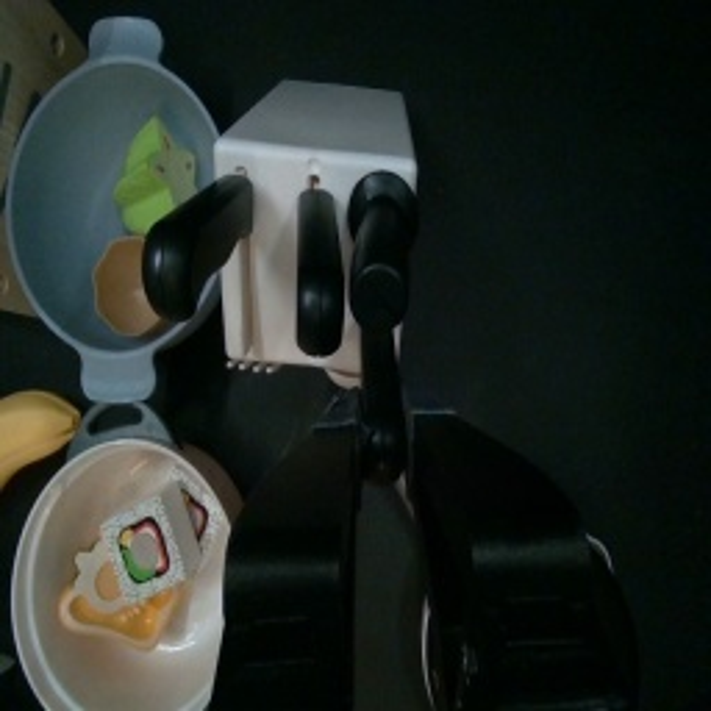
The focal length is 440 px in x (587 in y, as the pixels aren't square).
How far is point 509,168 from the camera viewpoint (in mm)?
283

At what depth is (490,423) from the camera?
0.913ft

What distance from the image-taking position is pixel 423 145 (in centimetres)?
28.1
